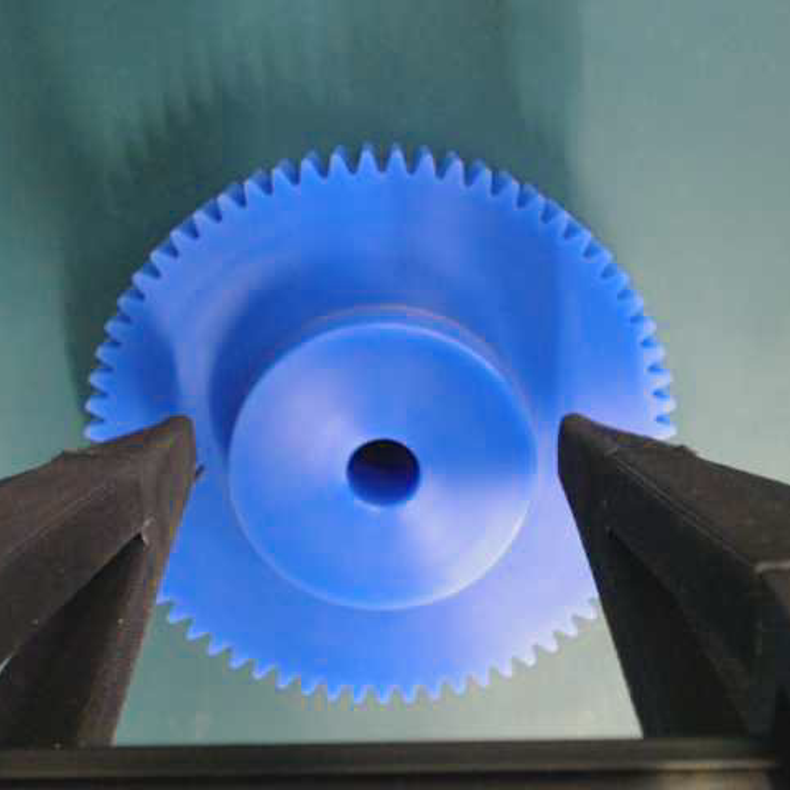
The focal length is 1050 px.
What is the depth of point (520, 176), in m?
0.18
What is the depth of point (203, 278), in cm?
17.3
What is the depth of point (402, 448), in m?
0.18
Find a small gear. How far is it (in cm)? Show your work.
Location: (381, 474)
Edges: (275, 168), (503, 674)
Apparent size = √((503 − 275)² + (674 − 168)²) = 555 px
Actual size ≈ 10.2 cm
Distance = focal length × actual size ÷ apparent size = 1050 × 10.2 ÷ 555 = 19.3 cm
